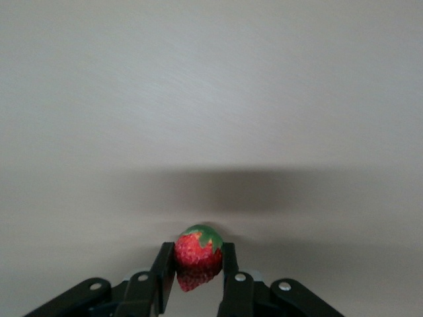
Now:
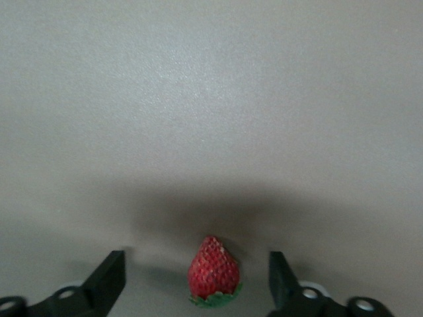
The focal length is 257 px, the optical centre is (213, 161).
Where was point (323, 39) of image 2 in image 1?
[353, 59]
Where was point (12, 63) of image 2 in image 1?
[94, 160]
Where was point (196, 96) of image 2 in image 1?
[255, 141]
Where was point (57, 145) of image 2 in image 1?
[149, 217]
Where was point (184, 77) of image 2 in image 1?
[240, 129]
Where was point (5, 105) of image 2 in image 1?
[98, 196]
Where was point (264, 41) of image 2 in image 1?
[301, 77]
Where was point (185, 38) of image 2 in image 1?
[232, 95]
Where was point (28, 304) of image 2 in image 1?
on the gripper
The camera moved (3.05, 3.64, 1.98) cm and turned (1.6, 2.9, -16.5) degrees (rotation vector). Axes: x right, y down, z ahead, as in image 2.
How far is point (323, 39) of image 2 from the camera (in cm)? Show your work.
Same point in image 1: (353, 59)
Lens distortion: small
Corrected for the turn = (353, 59) rotated by (-1.6, -2.9, 16.5) degrees = (357, 110)
Shift in y = 110 − 39 = 71 px
Pixels from centre = 110 − 161 = -51 px
Depth = (focal length × move down − pixels from centre × move ahead) / shift = (257 × 3.64 − (-51) × 1.98) / 71 = (935.48 − (-100.98)) / 71 = 1036.46 / 71 = 14.6 cm
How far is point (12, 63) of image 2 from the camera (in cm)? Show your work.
Same point in image 1: (94, 160)
Lens distortion: small
Corrected for the turn = (94, 160) rotated by (-1.6, -2.9, 16.5) degrees = (83, 131)
Shift in x = 83 − 12 = 71 px
Pixels from centre = 83 − 213 = -130 px
Depth = (focal length × move right − pixels from centre × move ahead) / shift = (257 × 3.05 − (-130) × 1.98) / 71 = (783.85 − (-257.4)) / 71 = 1041.25 / 71 = 14.7 cm
